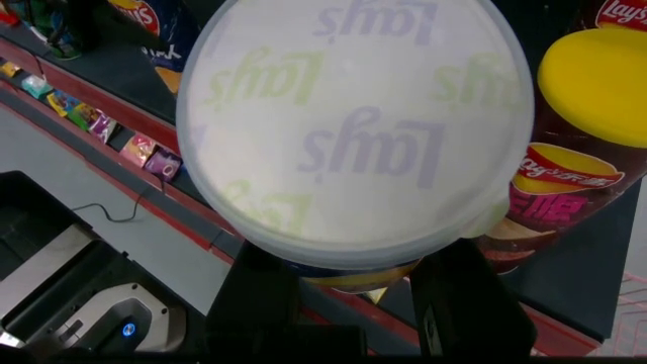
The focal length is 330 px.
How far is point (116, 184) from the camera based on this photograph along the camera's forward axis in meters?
1.518

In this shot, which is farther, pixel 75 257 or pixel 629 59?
pixel 75 257

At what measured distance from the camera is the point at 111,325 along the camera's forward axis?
43.2cm

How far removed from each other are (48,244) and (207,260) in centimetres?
85.4

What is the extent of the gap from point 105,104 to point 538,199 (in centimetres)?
59.3

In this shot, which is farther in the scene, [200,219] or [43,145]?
[43,145]

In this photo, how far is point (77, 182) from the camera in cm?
159.0

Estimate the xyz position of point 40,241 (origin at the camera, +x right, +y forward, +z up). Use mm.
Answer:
(-411, 481, -83)

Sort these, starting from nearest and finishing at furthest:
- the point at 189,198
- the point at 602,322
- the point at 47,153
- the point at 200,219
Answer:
1. the point at 602,322
2. the point at 189,198
3. the point at 200,219
4. the point at 47,153

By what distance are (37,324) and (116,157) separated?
0.717m

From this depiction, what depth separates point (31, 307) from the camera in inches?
17.04

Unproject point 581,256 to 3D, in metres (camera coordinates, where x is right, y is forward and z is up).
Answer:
(0.234, 0.300, -0.065)

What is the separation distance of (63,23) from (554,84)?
2.276ft

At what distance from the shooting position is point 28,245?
1.561 feet

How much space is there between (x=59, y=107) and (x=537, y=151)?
56.10 inches

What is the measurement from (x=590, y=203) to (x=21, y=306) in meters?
0.613

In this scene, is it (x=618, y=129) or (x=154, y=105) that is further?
(x=154, y=105)

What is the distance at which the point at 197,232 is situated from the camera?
4.305ft

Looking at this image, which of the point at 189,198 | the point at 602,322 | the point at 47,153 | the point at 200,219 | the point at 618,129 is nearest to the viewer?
the point at 618,129

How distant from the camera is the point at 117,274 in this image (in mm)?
471

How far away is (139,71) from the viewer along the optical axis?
1.762 ft

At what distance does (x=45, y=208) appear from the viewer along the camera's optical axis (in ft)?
1.700

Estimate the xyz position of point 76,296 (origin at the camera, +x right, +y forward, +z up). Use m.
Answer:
(-0.339, 0.454, -0.155)
